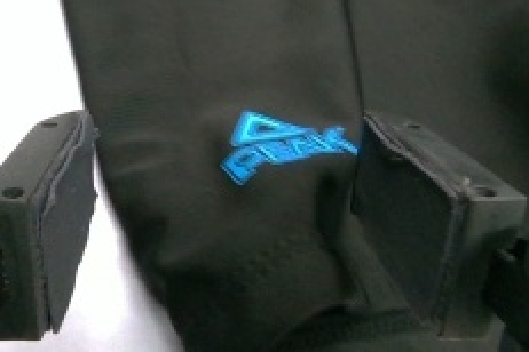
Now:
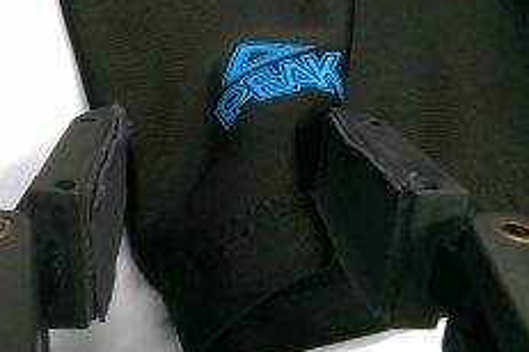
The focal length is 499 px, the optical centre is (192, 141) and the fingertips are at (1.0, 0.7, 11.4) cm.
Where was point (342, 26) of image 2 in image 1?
[338, 99]
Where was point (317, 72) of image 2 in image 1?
[323, 143]
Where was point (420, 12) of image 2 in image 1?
[411, 87]
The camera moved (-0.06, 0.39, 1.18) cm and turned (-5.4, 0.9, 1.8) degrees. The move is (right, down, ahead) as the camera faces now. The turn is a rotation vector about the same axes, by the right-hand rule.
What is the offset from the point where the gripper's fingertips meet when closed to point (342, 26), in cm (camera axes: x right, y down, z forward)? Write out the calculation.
Same point in image 1: (338, 99)
Lens distortion: small
Corrected for the turn = (338, 99) rotated by (5.4, -0.9, -1.8) degrees = (329, 47)
Shift in y = 47 - 26 = 21 px
Pixels from centre = 47 - 141 = -94 px
Depth = (focal length · move down - pixels from centre · move ahead) / shift = (499 · 0.39 - (-94) · 1.18) / 21 = (194.61 - (-110.92)) / 21 = 305.53 / 21 = 14.5 cm
Right of the camera = (x - centre x) · depth / focal length = (342 - 192) · 14.5 / 499 = 4.4 cm
Down from the camera = (y - centre y) · depth / focal length = (26 - 141) · 14.5 / 499 = -3.3 cm
From the fingertips = (right, down, depth) - fingertips = (4.4, -3.3, 14.5) - (1.0, 0.7, 11.4) = (3.4, -4.0, 3.1) cm
Between the fingers? no
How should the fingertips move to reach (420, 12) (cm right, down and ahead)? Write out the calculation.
Same point in image 1: (411, 87)
Lens distortion: small
Corrected for the turn = (411, 87) rotated by (5.4, -0.9, -1.8) degrees = (402, 32)
Shift in y = 32 - 12 = 20 px
Pixels from centre = 32 - 141 = -109 px
Depth = (focal length · move down - pixels from centre · move ahead) / shift = (499 · 0.39 - (-109) · 1.18) / 20 = (194.61 - (-128.62)) / 20 = 323.23 / 20 = 16.2 cm
Right of the camera = (x - centre x) · depth / focal length = (420 - 192) · 16.2 / 499 = 7.4 cm
Down from the camera = (y - centre y) · depth / focal length = (12 - 141) · 16.2 / 499 = -4.2 cm
From the fingertips = (right, down, depth) - fingertips = (7.4, -4.2, 16.2) - (1.0, 0.7, 11.4) = (6.4, -4.9, 4.8) cm
Between the fingers? no
